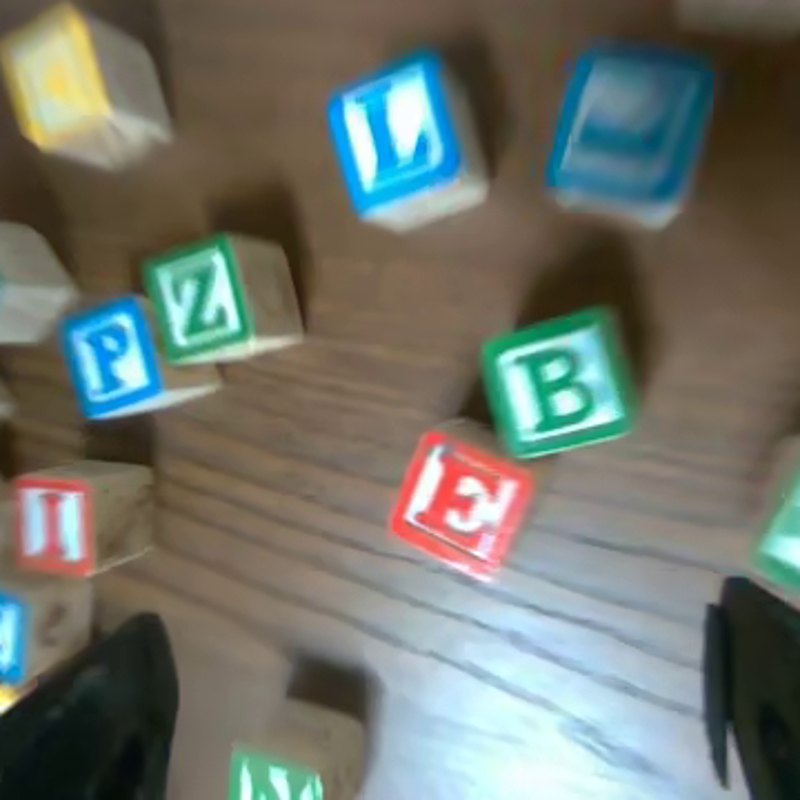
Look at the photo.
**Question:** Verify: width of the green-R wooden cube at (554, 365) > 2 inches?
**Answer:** No

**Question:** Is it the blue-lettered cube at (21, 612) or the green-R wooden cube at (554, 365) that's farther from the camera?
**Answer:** blue-lettered cube

